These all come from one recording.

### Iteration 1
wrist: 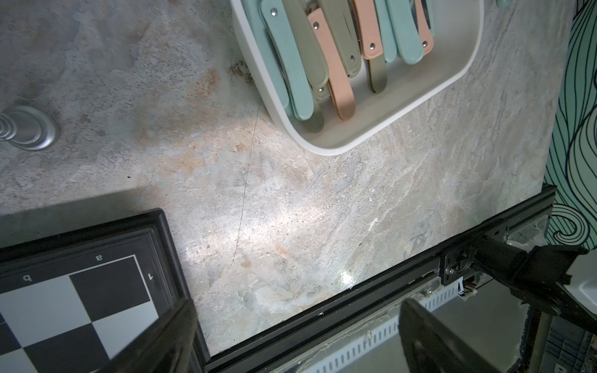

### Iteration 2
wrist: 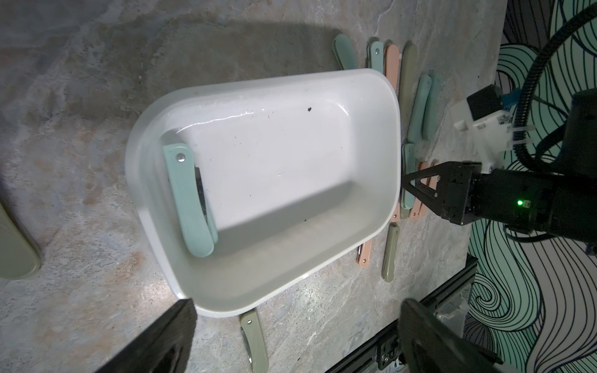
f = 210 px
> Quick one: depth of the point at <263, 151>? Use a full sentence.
From the viewpoint of this photo, the point at <263, 151> is 22.1cm away.
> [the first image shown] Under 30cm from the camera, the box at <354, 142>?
Yes
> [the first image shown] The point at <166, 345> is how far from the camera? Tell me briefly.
Measured from the camera, the point at <166, 345> is 7.5cm away.
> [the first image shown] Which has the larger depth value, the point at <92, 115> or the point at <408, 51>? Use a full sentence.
Between the point at <408, 51> and the point at <92, 115>, the one that lies farther from the camera is the point at <408, 51>.
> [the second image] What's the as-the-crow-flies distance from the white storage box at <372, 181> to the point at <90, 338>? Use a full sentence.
The vector from the white storage box at <372, 181> to the point at <90, 338> has a length of 31.5cm.
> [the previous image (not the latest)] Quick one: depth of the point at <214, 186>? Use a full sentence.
Relative to the camera, the point at <214, 186> sits at a depth of 20.9cm.
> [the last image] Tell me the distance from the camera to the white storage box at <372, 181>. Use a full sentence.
From the look of it, the white storage box at <372, 181> is 26.4cm from the camera.
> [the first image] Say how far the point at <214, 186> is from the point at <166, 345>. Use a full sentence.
The vector from the point at <214, 186> to the point at <166, 345> has a length of 15.0cm.
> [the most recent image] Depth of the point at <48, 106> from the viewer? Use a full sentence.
In camera coordinates, the point at <48, 106> has a depth of 14.3cm.
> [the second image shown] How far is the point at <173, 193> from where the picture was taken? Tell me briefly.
From the lens, the point at <173, 193> is about 16.9cm away.
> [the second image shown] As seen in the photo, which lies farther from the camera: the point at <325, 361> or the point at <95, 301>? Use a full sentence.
Of the point at <325, 361> and the point at <95, 301>, the one sitting further away is the point at <325, 361>.
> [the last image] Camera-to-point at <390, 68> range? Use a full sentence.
The range from the camera to the point at <390, 68> is 28.2cm.
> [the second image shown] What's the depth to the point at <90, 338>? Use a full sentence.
Along the camera's viewing axis, the point at <90, 338> is 18.0cm out.
